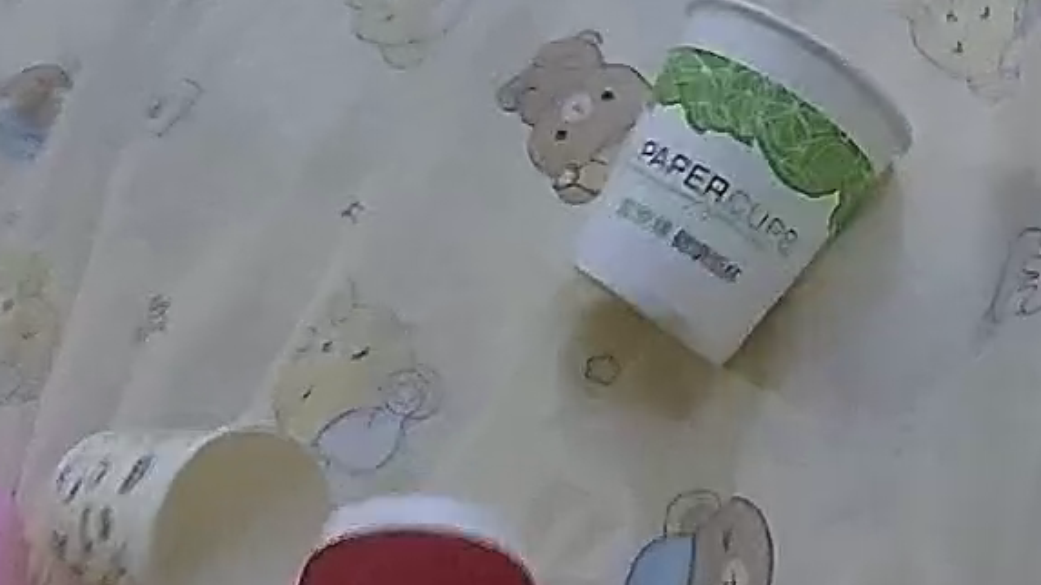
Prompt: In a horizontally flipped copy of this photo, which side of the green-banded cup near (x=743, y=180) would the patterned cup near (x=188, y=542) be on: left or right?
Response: Right

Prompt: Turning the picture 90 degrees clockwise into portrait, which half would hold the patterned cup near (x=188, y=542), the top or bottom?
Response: Top

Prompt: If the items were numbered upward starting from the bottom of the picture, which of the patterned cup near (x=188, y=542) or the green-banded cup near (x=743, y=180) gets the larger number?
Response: The green-banded cup

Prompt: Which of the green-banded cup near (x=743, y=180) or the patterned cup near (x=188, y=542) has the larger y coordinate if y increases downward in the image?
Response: The patterned cup

